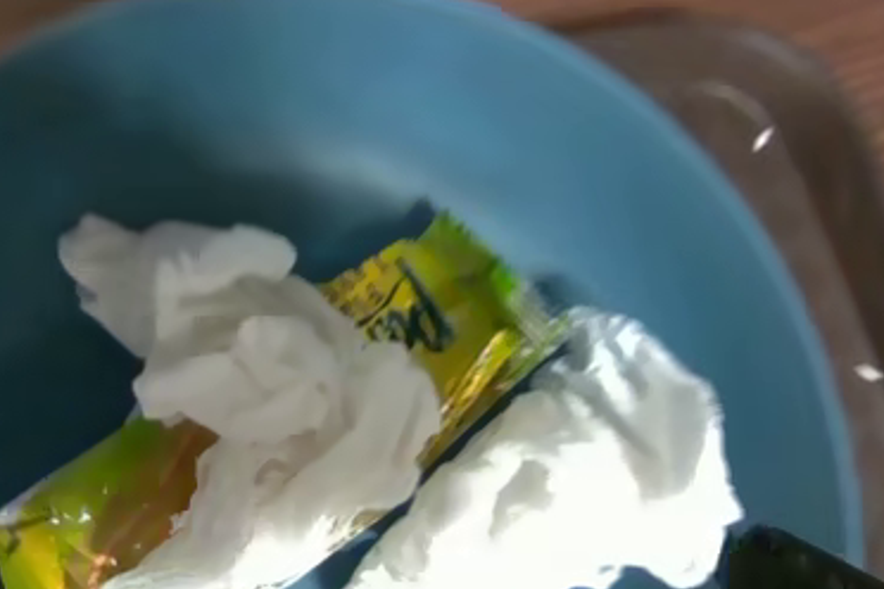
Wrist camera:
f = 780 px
Question for the scene: gripper goes 110 mm ahead in its facing direction — is the tissue @ [255, 383] still beyond it? No
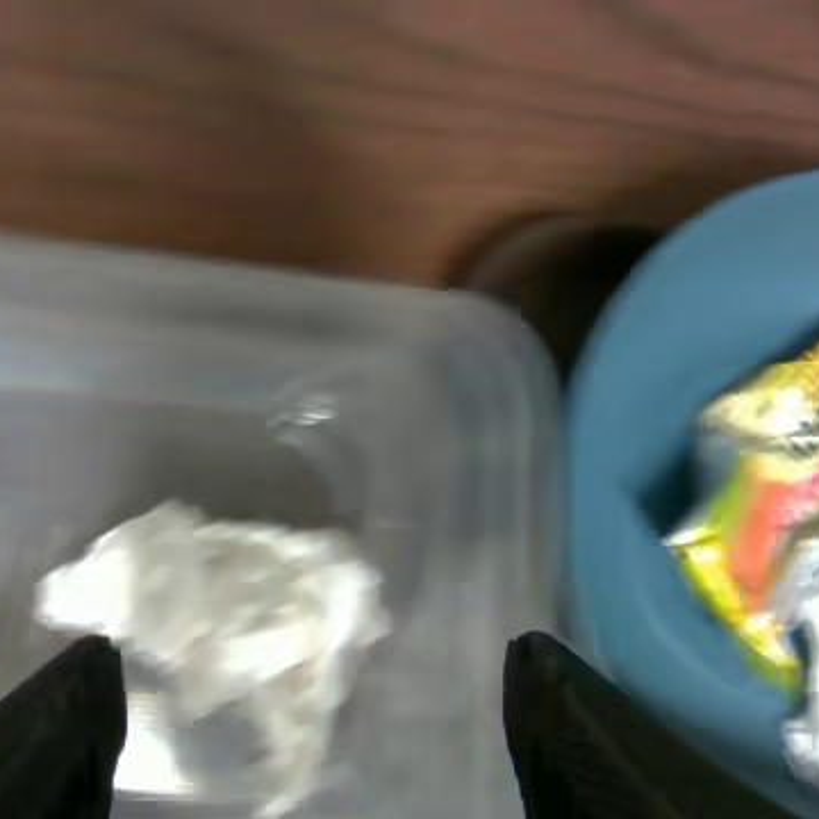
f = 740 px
Question for the scene: gripper goes 60 mm ahead in its facing direction — is the yellow-green wrapper @ [815, 465] still beyond it? Yes
